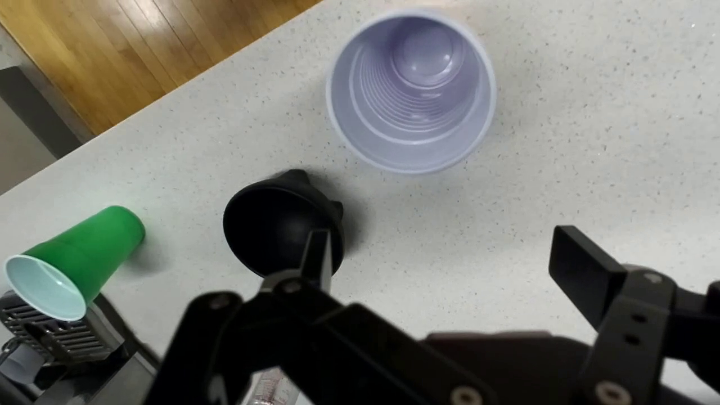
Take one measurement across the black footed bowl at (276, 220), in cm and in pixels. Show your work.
Actual size ≈ 12.0 cm
Edge pixels: (222, 226), (342, 219)
Size in pixels = √((342 - 222)² + (226 - 219)²) = 120 px
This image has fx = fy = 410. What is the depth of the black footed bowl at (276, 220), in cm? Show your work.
Distance = focal length × actual size / size in pixels = 410 × 12.0 / 120 = 41.0 cm
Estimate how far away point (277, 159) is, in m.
0.421
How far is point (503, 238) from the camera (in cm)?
41.3
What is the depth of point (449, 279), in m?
0.456
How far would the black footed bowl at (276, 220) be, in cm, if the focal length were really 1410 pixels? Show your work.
Distance = focal length × actual size / size in pixels = 1410 × 12.0 / 120 = 141.0 cm
